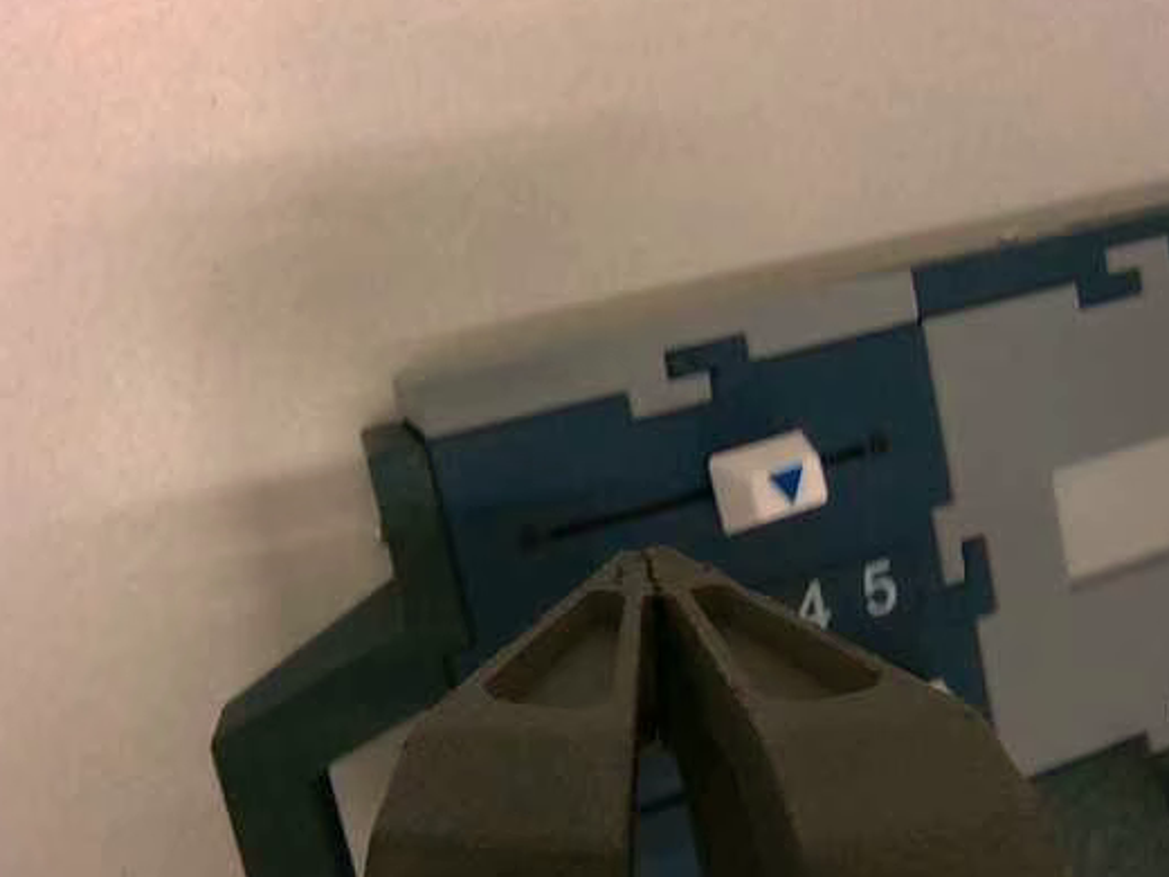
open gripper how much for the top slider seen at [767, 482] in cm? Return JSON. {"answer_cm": 2.0}
